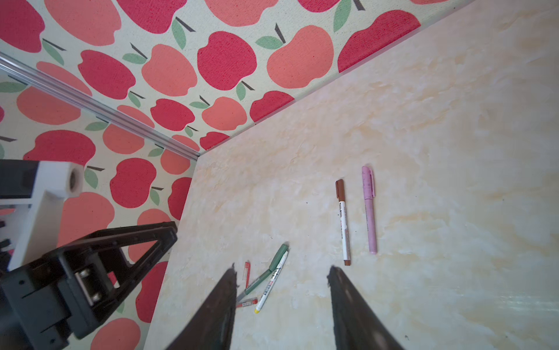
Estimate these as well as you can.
From the fingertips, the distance to the yellow pen at [271, 281] comes to 34.5 cm.
The sideways correction needed to align the end effector with the green pen at [278, 257] is 0.4 cm left.
